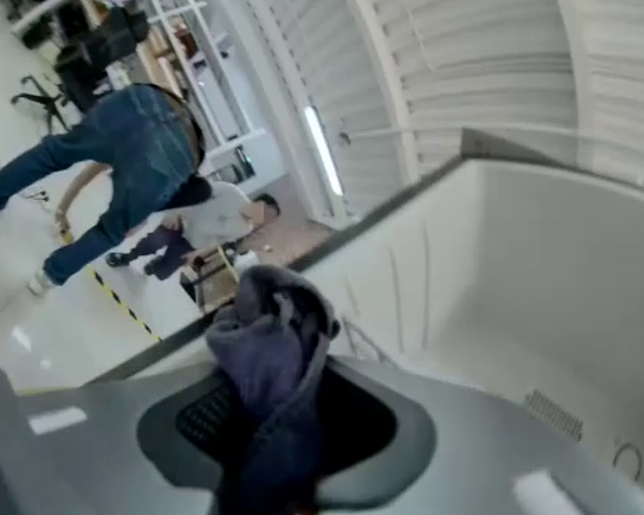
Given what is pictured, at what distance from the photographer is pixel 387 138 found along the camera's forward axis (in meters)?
2.19

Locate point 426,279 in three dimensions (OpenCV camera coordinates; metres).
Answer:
(0.093, 0.020, 0.180)

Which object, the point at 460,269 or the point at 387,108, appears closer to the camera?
the point at 460,269

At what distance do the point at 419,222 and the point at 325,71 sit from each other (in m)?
3.12

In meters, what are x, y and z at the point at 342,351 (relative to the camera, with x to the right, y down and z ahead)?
(0.016, 0.067, 0.144)

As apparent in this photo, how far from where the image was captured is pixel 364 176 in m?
2.92

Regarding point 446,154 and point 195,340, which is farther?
point 446,154

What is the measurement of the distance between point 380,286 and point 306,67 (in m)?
3.50

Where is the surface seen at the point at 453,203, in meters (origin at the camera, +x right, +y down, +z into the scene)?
(0.115, -0.046, 0.169)

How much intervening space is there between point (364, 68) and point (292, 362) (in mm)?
2723

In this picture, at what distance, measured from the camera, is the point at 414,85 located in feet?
5.15

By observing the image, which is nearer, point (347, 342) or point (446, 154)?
point (347, 342)

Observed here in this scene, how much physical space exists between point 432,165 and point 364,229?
239.3cm

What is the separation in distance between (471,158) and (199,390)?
27.3cm

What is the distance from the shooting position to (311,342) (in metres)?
0.09

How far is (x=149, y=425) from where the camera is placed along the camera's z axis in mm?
37

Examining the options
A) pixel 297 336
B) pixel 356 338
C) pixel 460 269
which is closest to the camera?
pixel 297 336

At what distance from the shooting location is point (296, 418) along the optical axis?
0.252ft

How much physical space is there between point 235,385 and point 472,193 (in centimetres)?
24.3

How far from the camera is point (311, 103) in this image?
2.79m

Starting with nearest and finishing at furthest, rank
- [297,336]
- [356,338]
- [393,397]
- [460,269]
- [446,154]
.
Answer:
[393,397] < [297,336] < [356,338] < [460,269] < [446,154]

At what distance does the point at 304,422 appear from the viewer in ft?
0.26

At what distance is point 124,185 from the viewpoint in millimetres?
101
